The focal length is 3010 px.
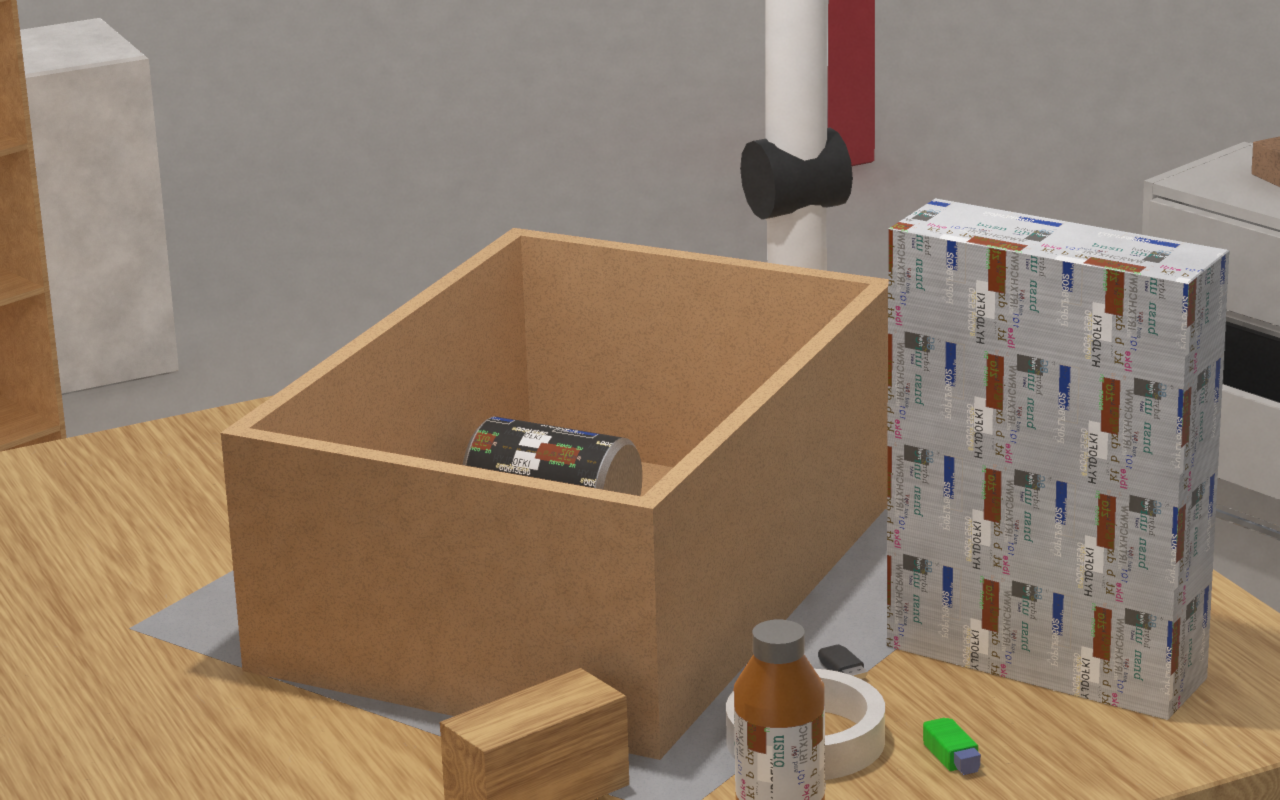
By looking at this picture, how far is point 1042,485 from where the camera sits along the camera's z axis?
1.854 m

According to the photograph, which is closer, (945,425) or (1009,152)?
(945,425)

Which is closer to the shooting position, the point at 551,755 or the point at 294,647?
the point at 551,755

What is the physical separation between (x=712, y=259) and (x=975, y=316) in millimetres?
352

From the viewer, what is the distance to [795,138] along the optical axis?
224.7 centimetres

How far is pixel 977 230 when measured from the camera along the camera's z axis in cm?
184.0

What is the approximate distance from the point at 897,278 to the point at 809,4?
0.410 m

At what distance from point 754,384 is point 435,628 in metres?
0.391

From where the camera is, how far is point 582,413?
2242 mm

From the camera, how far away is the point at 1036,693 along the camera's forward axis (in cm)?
190.3

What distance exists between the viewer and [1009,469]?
6.112 feet

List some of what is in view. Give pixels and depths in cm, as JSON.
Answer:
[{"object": "plug", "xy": [842, 661], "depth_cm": 192.8}]

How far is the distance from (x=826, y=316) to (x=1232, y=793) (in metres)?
0.487

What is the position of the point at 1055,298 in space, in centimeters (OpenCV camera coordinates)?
(24.9, -6.1, 180.2)

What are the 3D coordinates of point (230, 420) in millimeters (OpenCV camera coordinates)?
(-318, 16, 2337)

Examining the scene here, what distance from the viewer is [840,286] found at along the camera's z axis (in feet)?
6.915

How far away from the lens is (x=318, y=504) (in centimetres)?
188.0

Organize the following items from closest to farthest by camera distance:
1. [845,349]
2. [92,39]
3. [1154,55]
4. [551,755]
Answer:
[551,755], [845,349], [92,39], [1154,55]
